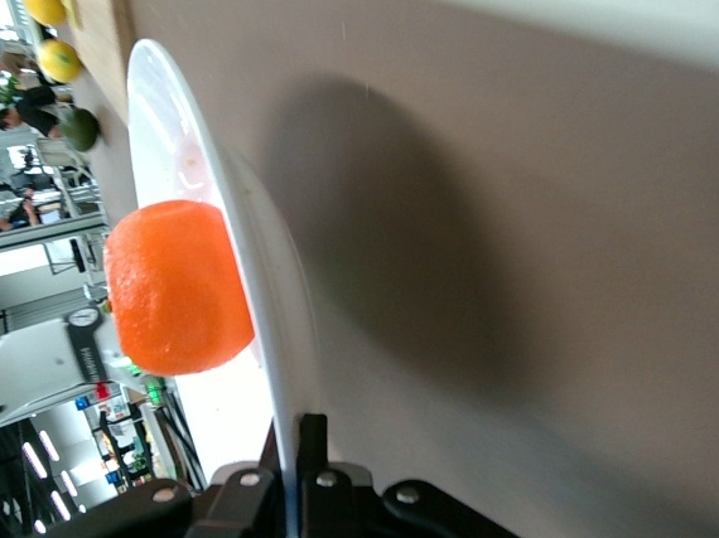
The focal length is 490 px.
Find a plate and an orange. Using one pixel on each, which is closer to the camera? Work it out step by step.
Plate: pixel (178, 163), depth ~ 21.8 cm
Orange: pixel (178, 305), depth ~ 16.5 cm
Comparison: 16.5 < 21.8
Closer to the camera: orange
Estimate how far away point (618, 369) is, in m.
0.123
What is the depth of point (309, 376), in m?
0.144
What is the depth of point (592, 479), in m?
0.140
